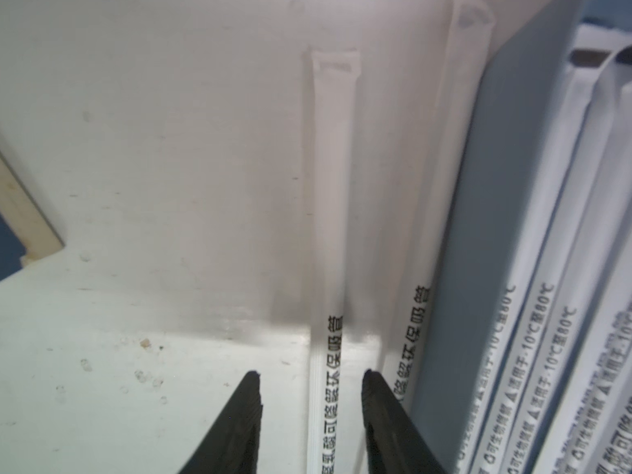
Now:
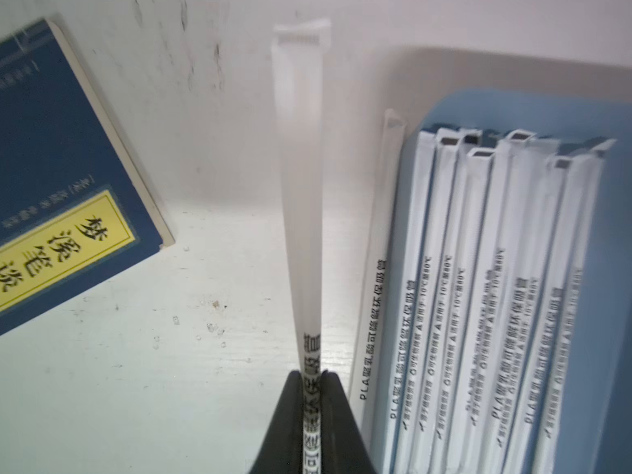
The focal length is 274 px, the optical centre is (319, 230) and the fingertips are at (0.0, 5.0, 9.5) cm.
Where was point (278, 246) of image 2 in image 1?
[242, 258]
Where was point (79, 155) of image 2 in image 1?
out of view
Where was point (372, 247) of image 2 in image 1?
[412, 267]
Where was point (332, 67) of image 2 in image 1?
out of view
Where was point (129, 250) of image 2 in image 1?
out of view
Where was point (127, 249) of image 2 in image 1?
out of view
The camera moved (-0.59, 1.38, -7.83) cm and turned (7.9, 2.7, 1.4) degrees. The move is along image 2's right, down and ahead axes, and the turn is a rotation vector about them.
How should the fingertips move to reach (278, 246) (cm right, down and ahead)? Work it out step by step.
Match in image 1: (242, 258)
Lens distortion: small
Corrected for the turn = (242, 258) rotated by (-7.9, -2.7, -1.4) degrees = (227, 300)
Shift in y = 300 - 246 = 54 px
Pixels from centre = 300 - 230 = 70 px
Depth = (focal length × move down - pixels from centre × move ahead) / shift = (274 × 1.38 - 70 × (-7.83)) / 54 = (378.12 - (-548.1)) / 54 = 926.22 / 54 = 17.2 cm
Right of the camera = (x - centre x) × depth / focal length = (278 - 319) × 17.2 / 274 = -2.6 cm
Down from the camera = (y - centre y) × depth / focal length = (246 - 230) × 17.2 / 274 = 1.0 cm
From the fingertips = (right, down, depth) - fingertips = (-2.6, 1.0, 17.2) - (0.0, 5.0, 9.5) = (-2.6, -4.0, 7.7) cm
Between the fingers? no
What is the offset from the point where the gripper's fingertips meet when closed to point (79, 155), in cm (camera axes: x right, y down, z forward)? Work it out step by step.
Match in image 1: out of view, so can't triangulate
Estimated depth ≈ 15.3 cm
Right of the camera ≈ -13.4 cm
Down from the camera ≈ -3.9 cm
From the fingertips = (right, down, depth) - fingertips = (-13.4, -3.9, 15.3) - (0.0, 5.0, 9.5) = (-13.4, -8.9, 5.8) cm
Between the fingers? no
